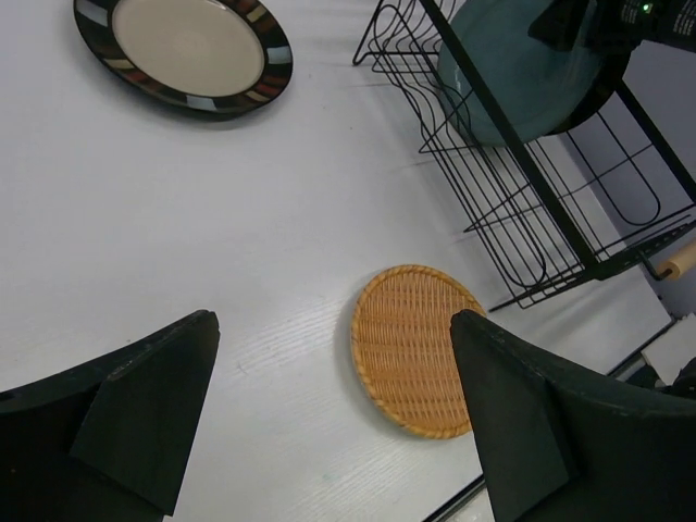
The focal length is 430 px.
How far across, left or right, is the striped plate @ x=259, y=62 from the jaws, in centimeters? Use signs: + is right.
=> -10.0
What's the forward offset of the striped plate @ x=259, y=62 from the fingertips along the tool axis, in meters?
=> 0.418
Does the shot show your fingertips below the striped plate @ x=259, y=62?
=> yes
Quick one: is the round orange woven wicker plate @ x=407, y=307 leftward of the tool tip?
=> no
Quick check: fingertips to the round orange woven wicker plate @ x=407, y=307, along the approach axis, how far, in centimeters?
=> 16.8
